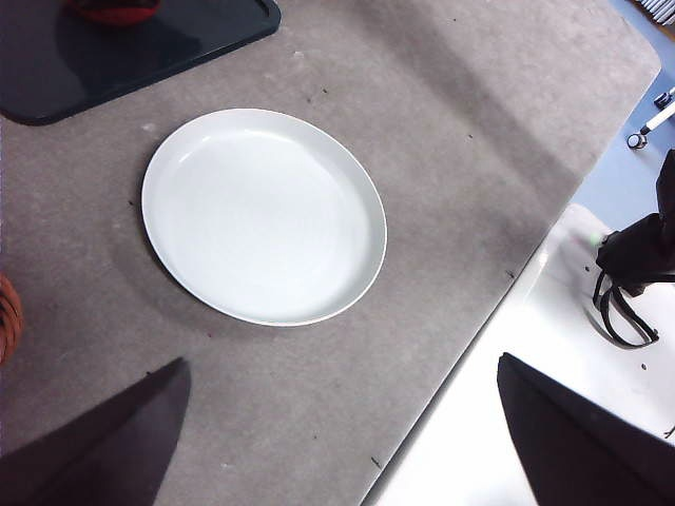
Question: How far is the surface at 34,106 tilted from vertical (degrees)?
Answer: ~88°.

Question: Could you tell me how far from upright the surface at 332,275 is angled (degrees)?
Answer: ~85°.

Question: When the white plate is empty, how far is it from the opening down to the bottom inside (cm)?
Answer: ~1.3 centimetres.

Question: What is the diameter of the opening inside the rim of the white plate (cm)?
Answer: ~17.7 centimetres.

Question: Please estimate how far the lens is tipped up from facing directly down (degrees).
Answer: ~34°.

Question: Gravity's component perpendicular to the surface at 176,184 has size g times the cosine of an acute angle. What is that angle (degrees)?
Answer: ~19°.

